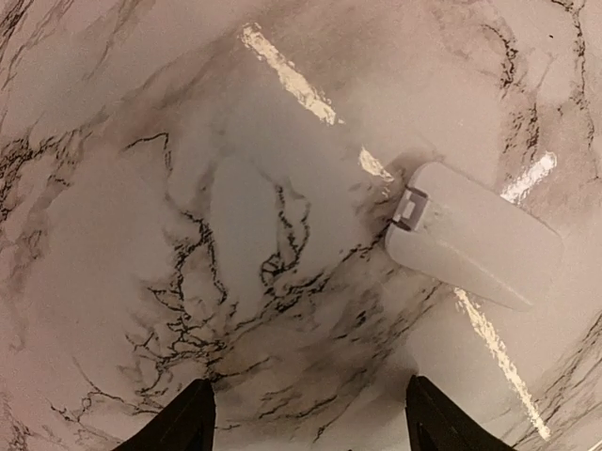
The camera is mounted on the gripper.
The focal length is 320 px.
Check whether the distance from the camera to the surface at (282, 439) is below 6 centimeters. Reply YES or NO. NO
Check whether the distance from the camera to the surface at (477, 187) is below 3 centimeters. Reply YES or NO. NO
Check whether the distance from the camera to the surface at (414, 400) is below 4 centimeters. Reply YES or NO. NO
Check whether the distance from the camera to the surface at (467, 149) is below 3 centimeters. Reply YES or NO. NO
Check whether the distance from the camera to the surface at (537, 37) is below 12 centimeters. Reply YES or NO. YES
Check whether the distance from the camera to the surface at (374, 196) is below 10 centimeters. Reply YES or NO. YES
